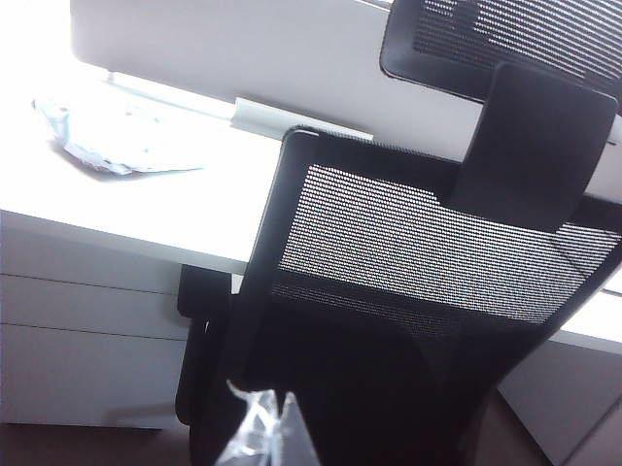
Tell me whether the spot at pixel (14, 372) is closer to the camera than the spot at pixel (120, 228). No
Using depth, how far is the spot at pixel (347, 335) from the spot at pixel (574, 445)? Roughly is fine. 46 inches
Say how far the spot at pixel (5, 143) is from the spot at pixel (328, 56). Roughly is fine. 29 inches
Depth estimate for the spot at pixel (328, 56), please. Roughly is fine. 44 inches
